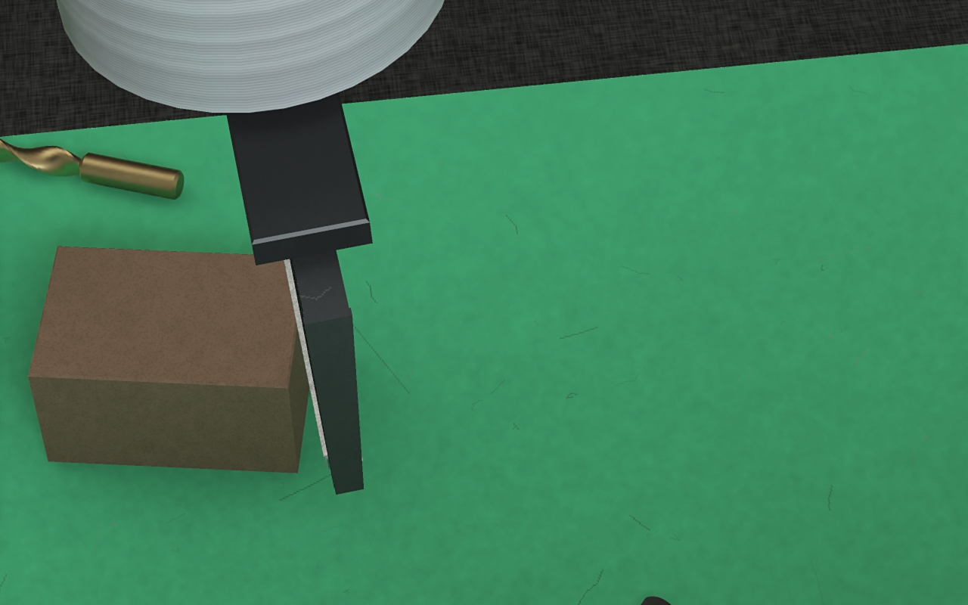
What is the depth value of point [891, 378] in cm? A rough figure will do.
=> 95
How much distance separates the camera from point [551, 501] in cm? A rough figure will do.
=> 92
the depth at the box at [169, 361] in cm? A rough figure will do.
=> 89
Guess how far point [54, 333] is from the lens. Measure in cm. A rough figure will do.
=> 90
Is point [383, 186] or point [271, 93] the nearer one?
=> point [271, 93]
